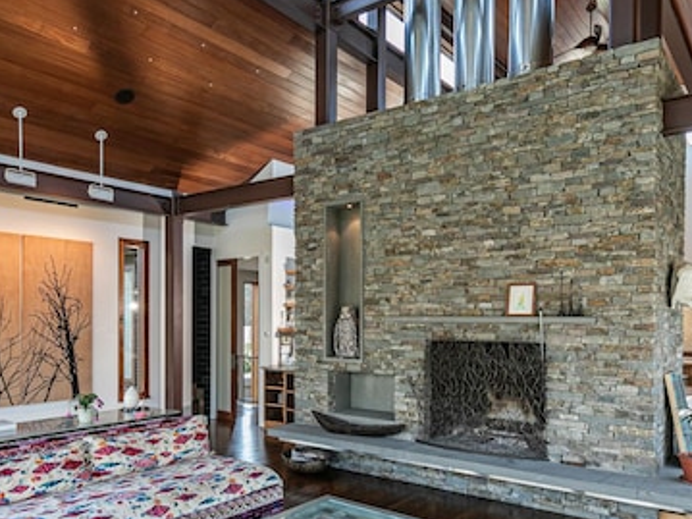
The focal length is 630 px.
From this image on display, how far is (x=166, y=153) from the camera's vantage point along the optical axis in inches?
292

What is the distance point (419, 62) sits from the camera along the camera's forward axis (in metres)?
6.25

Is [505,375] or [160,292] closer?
[505,375]

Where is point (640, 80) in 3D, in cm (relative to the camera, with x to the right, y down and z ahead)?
(207, -127, 455)

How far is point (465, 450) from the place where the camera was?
518cm

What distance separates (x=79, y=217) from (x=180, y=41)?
2.92 metres

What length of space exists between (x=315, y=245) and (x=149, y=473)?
2785 millimetres

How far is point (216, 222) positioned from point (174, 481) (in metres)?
5.37

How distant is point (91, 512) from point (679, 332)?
14.9 feet

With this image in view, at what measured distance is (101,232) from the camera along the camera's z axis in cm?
773

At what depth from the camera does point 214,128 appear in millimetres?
7332

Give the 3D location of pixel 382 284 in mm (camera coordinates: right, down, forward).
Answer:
(331, 233, 5904)

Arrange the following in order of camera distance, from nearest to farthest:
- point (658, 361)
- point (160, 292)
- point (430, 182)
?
point (658, 361), point (430, 182), point (160, 292)

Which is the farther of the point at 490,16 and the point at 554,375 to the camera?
the point at 490,16

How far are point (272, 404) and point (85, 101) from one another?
440 cm

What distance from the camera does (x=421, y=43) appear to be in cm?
627

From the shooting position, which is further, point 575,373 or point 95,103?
point 95,103

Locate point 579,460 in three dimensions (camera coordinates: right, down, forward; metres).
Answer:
(1.70, 1.47, 4.75)

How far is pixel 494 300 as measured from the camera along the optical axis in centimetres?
522

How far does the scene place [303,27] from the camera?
6215 millimetres

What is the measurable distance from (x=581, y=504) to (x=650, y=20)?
368cm

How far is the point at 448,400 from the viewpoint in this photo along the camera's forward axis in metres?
5.47

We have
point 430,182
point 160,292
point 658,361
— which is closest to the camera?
point 658,361
